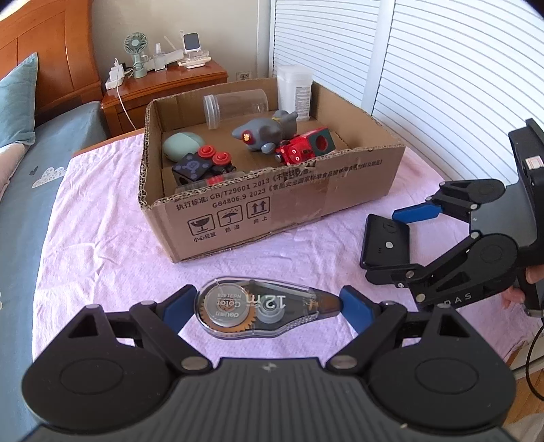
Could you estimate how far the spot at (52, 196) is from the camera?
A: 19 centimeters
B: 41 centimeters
B
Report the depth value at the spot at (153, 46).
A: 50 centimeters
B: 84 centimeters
B
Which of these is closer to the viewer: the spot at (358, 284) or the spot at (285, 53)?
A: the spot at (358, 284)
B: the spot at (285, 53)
A
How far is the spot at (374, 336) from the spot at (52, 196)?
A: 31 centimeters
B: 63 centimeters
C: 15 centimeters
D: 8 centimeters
B
